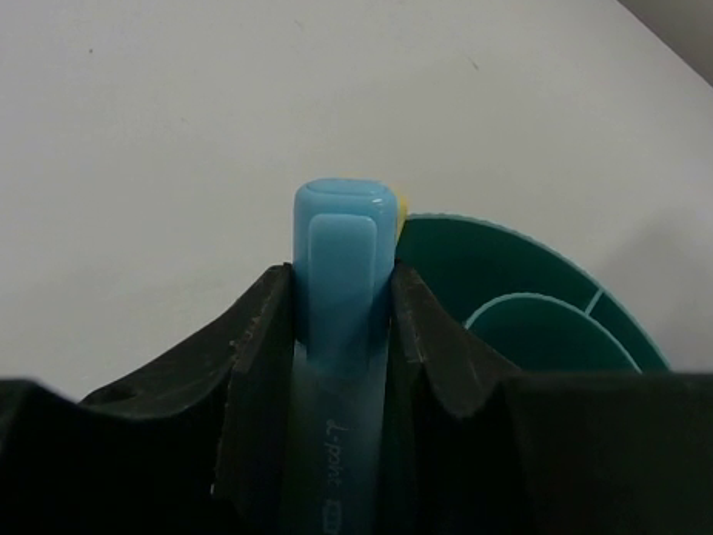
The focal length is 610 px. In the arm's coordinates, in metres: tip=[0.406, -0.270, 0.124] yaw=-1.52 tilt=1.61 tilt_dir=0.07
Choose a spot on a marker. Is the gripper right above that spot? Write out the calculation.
Marker: pixel (341, 256)
Spot straight below the gripper: (341, 283)
Gap right in the image: about -0.008 m
Gap up in the image: about -0.011 m, ignoring height (the point only appears above the landing spot because of the viewpoint)
Image right, in the arm's axes = (cos(yaw), sin(yaw)) = (cos(-1.52), sin(-1.52)) = (0.051, -0.999)
Image up, in the arm's axes = (-sin(yaw), cos(yaw)) = (0.999, 0.051)
Move = gap right * image right + gap up * image up = -0.008 * (0.051, -0.999) + (-0.011) * (0.999, 0.051) = (-0.011, 0.007) m
Target = tip + move = (0.406, -0.270) + (-0.011, 0.007) = (0.395, -0.263) m
Length of the move = sqrt((-0.011)^2 + 0.007^2) = 0.013 m
Lined up (within 0.02 m)? 0.013 < 0.02, so yes
